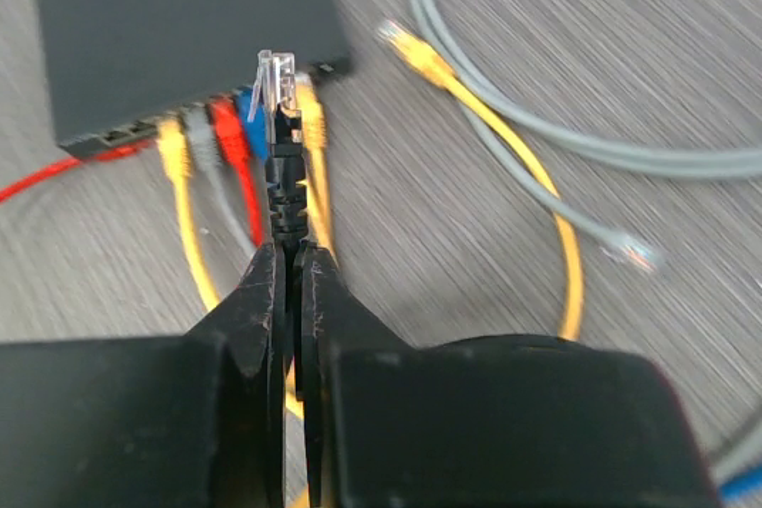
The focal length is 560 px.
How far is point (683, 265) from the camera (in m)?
0.255
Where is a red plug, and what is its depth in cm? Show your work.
Location: (229, 130)
Edge pixels: (219, 99), (262, 230)
Size in pixels = √((262 − 219)² + (230 − 99)²) = 138 px
Physical size ≈ 7.0 cm
Depth = focal length × physical size ÷ size in pixels = 560 × 7.0 ÷ 138 = 28.4 cm
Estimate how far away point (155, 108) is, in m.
0.283
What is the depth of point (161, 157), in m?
0.310
